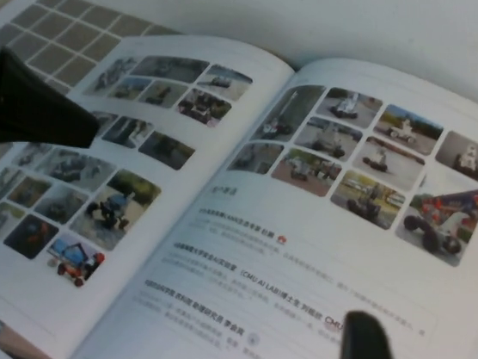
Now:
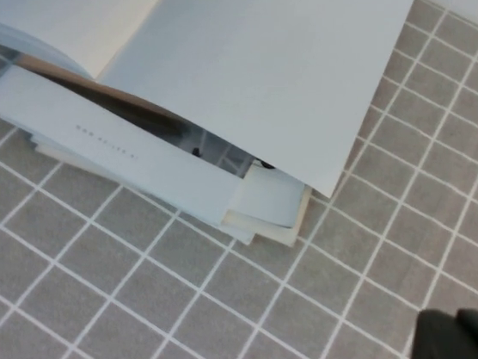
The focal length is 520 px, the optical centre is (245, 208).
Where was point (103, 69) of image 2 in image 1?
[77, 348]
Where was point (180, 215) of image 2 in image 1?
out of view
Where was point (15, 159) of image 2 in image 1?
out of view
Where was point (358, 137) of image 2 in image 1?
out of view
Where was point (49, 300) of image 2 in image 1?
out of view
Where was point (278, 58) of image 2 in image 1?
[312, 313]
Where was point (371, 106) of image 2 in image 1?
out of view
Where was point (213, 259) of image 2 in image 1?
out of view
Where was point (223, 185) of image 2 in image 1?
out of view
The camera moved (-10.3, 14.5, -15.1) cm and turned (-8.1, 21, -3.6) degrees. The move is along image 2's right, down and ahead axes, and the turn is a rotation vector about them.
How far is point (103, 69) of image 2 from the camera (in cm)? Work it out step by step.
In image 1: (77, 348)
Lens distortion: small
Without the rotation = (77, 348) rotated by (8.1, -21, 3.6) degrees = (-173, 273)
Disparity in x = -173 - 103 = -276 px
Pixels from centre = -173 - 245 = -418 px
Depth = (focal length × move right - pixels from centre × move ahead) / disparity = (520 × (-10.3) - (-418) × (-15.1)) / (-276) = (-5356 - 6311.8) / (-276) = -11667.8 / (-276) = 42.3 cm
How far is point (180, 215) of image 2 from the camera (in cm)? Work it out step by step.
In image 1: out of view, so can't triangulate
Estimated depth ≈ 39.9 cm
